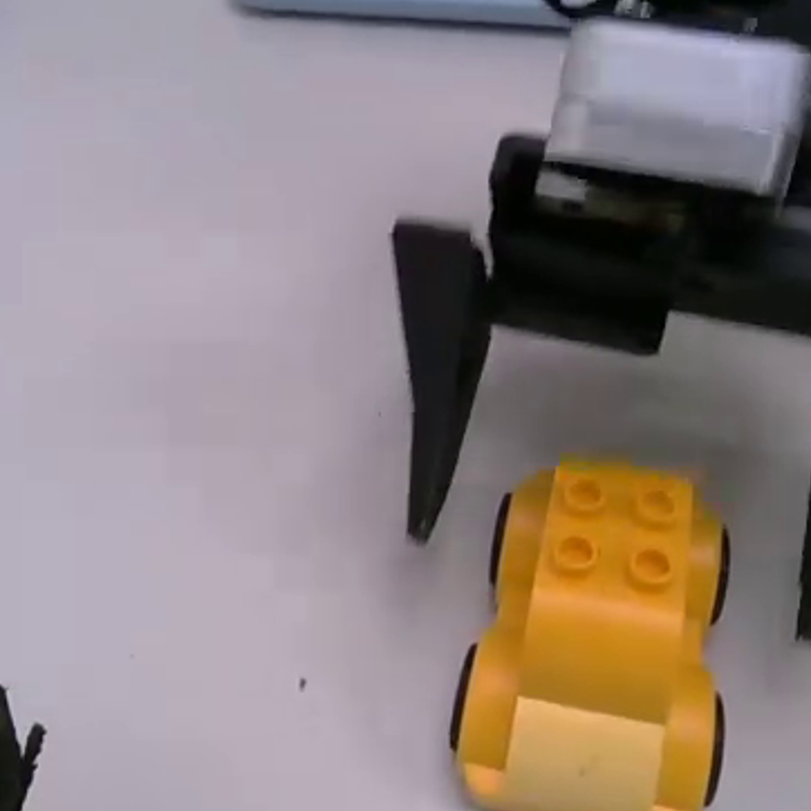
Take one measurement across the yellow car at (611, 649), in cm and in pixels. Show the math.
True span: about 5.0 cm
Edge pixels: (491, 623), (708, 671)
Span in the image = sqrt((708 - 491)^2 + (671 - 623)^2) = 222 px
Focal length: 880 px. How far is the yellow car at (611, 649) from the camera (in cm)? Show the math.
Distance = focal length * true span / span in the image = 880 * 5.0 / 222 = 19.8 cm
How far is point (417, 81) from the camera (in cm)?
44.5
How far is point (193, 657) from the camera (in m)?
0.239
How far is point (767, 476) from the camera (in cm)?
27.4
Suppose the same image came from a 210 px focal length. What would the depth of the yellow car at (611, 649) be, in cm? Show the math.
Distance = focal length * true span / span in the image = 210 * 5.0 / 222 = 4.7 cm
